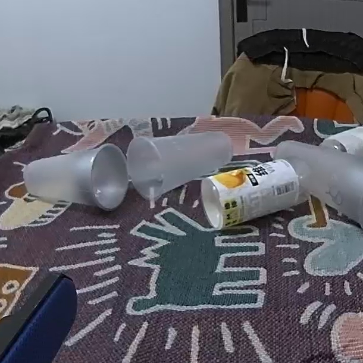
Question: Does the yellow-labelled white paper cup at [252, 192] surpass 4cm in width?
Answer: yep

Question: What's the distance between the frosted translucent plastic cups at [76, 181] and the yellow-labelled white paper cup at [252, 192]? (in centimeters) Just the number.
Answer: 22.6

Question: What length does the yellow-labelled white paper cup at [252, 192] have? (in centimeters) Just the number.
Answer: 12.0

